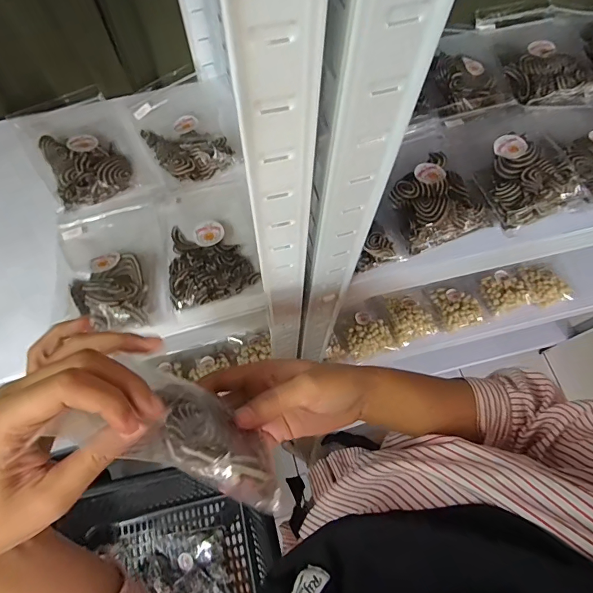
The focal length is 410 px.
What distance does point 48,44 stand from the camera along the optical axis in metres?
0.397

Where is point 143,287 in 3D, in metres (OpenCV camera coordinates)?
(-0.138, -0.008, 0.366)

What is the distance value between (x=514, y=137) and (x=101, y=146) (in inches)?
16.67

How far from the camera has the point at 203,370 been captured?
73.9cm

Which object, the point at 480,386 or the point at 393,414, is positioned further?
the point at 480,386

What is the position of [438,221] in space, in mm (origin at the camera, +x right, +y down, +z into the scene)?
(131, -69, 373)

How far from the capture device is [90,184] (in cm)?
40.3

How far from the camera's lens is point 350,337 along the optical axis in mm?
767

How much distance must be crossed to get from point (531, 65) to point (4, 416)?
581 mm

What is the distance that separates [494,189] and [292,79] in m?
0.296

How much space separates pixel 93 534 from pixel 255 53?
0.870 meters

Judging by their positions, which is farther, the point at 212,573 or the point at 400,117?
the point at 212,573

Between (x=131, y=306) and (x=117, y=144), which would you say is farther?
(x=117, y=144)

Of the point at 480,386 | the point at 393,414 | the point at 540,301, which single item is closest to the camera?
the point at 393,414

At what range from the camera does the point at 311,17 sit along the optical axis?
0.137 metres

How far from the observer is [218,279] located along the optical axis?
366 mm

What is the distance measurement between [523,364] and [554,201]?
3.962 feet

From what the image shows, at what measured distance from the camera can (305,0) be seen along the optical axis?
0.432 ft

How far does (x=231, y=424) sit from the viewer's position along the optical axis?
0.761 ft

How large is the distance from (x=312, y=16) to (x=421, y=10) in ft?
0.134

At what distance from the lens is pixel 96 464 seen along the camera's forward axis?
0.187 m

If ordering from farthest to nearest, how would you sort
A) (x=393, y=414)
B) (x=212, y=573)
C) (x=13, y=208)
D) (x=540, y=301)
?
(x=540, y=301), (x=212, y=573), (x=13, y=208), (x=393, y=414)

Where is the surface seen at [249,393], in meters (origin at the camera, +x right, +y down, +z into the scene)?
(-0.033, 0.068, 0.285)
